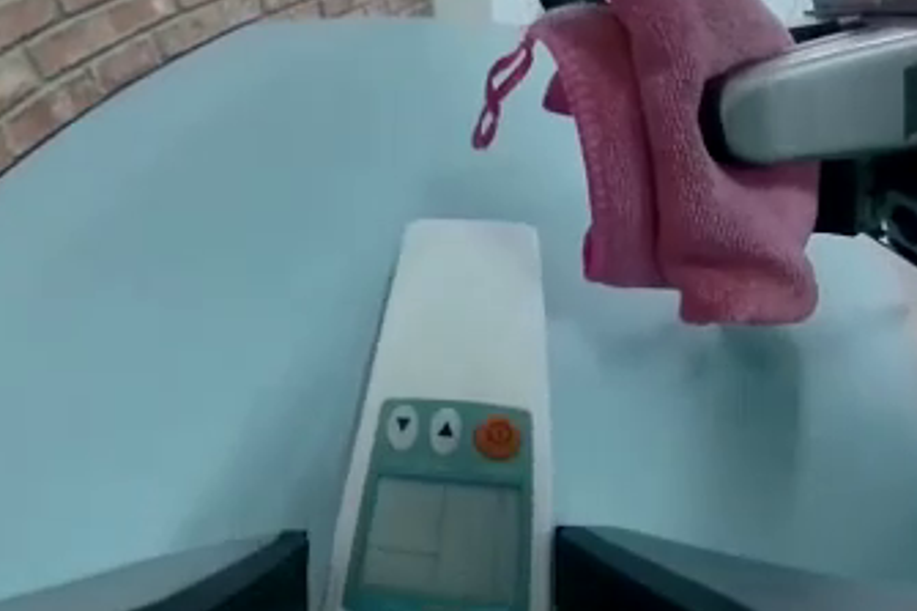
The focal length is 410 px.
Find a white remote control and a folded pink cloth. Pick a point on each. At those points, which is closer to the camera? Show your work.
White remote control: at (442, 464), depth ≈ 11.6 cm
Folded pink cloth: at (655, 149), depth ≈ 9.2 cm
Depths: 9.2 < 11.6
Closer: folded pink cloth
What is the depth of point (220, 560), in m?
0.067
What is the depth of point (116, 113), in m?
0.366
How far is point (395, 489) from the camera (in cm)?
11.1
